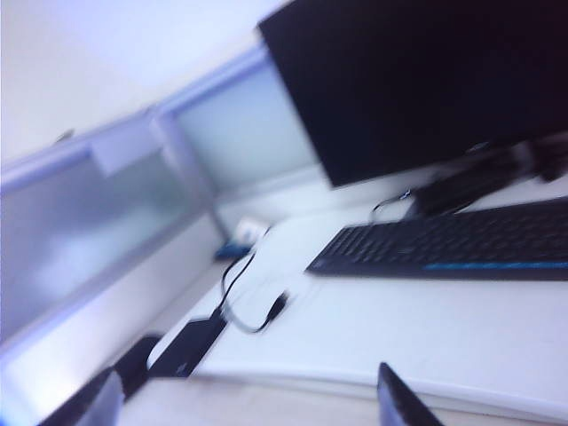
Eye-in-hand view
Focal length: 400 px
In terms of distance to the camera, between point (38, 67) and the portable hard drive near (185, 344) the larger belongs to point (38, 67).
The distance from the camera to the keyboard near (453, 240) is 53.1cm.
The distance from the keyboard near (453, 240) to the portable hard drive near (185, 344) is 42.2cm.
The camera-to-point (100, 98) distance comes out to 110.7cm.
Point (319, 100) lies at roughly 68.9cm from the camera.
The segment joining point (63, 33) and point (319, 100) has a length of 78.3cm.
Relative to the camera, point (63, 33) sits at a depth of 105.1cm.
